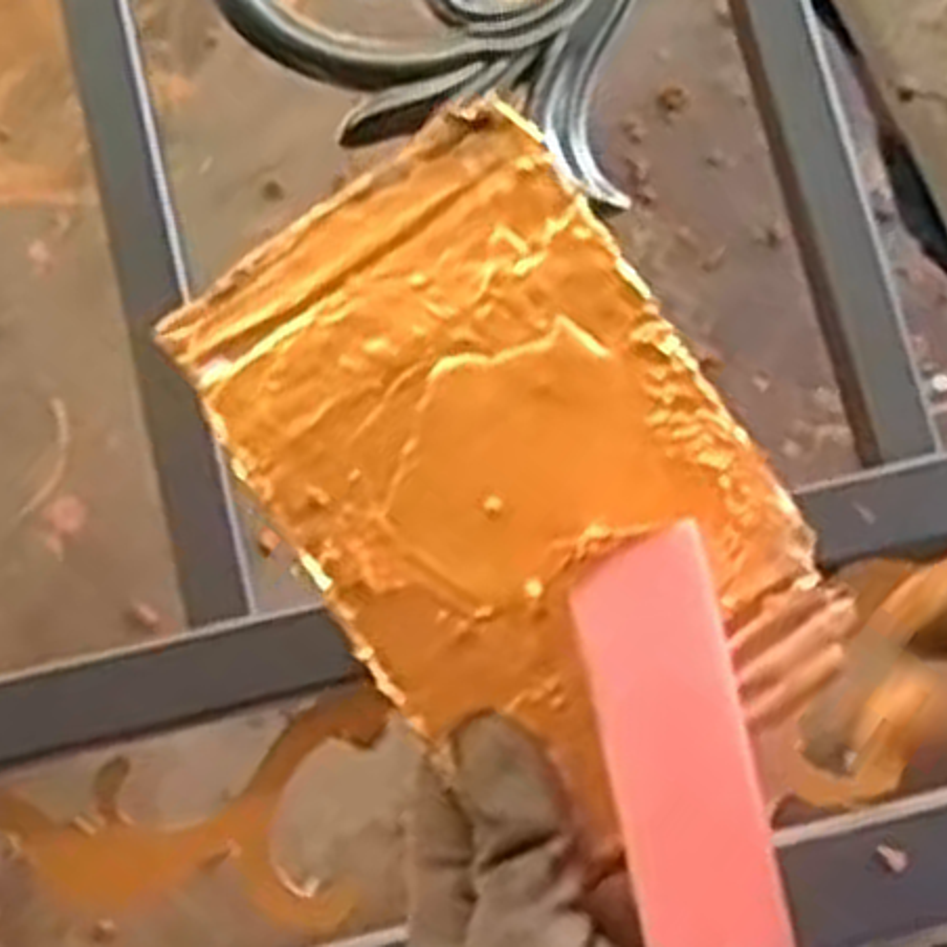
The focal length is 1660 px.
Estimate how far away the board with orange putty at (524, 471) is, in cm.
41.4
